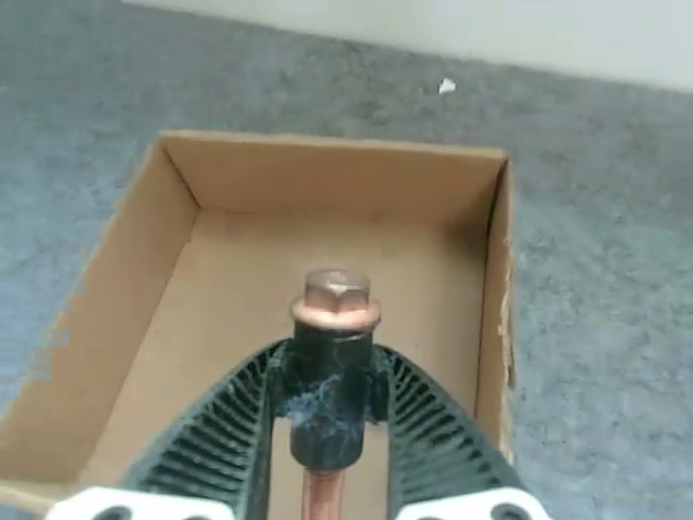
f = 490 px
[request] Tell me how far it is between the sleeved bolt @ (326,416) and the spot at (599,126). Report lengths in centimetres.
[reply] 23
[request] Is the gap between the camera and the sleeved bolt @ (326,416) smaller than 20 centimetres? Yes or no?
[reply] Yes.
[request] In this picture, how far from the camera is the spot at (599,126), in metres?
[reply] 0.26
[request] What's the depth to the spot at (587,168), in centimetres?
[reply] 25
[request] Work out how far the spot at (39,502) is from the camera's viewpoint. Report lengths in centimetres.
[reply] 14
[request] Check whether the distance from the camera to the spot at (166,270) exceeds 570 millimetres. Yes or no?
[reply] No.
